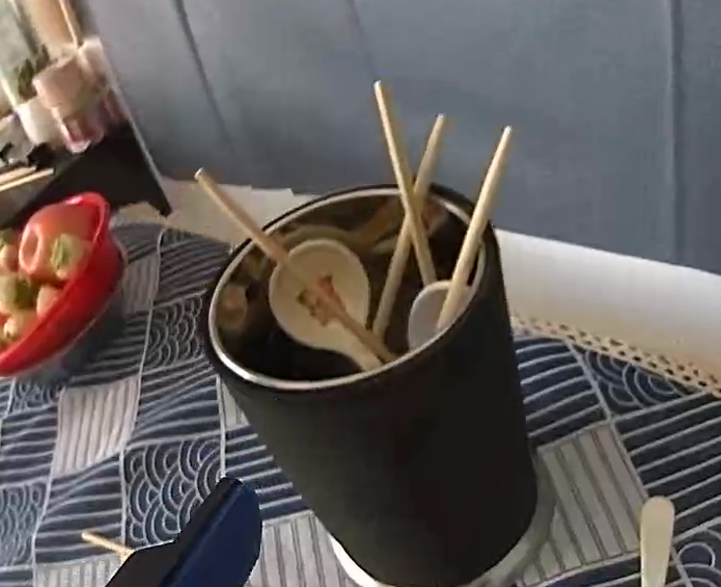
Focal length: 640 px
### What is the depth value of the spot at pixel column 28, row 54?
Roughly 0.700 m.

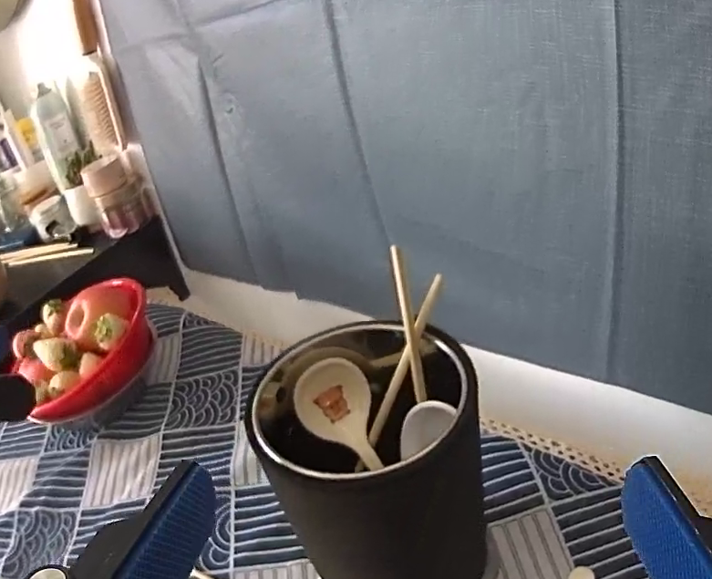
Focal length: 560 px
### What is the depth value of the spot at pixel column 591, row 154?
Roughly 0.322 m.

